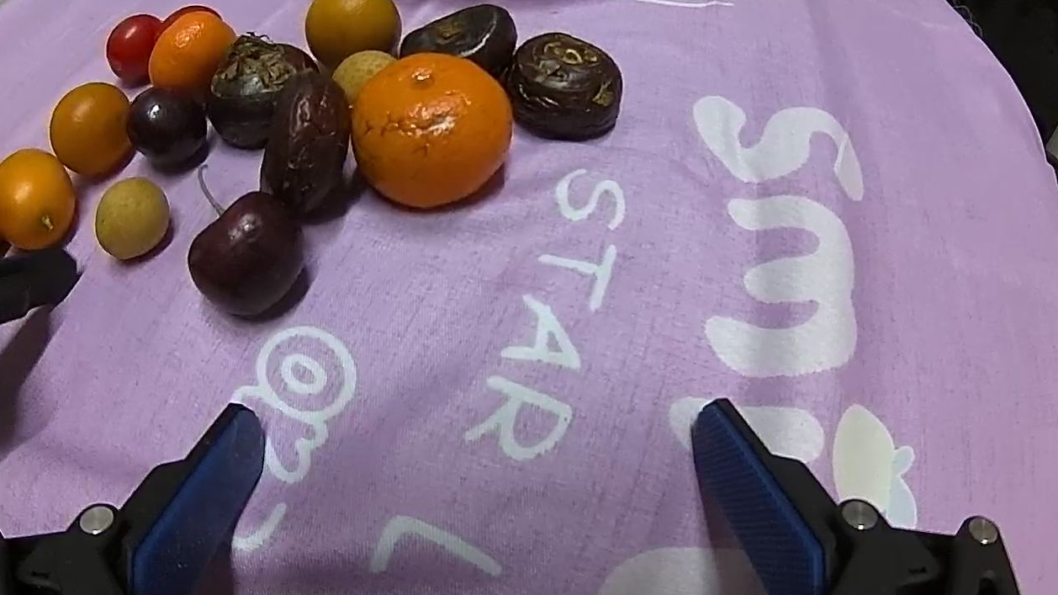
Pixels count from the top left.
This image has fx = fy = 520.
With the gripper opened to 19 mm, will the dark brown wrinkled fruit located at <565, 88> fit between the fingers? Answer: no
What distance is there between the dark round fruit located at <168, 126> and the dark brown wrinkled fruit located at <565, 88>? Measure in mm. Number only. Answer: 129
